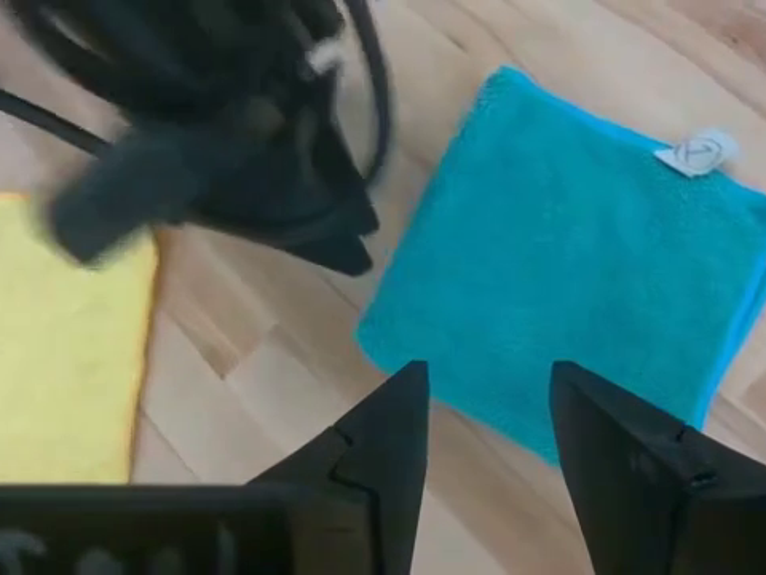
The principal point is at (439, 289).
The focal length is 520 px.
camera frame (x forward, y right, z up): where is the white tag relative to the fingertip point, in centimeters?
Answer: 13.9, 11.1, 8.5
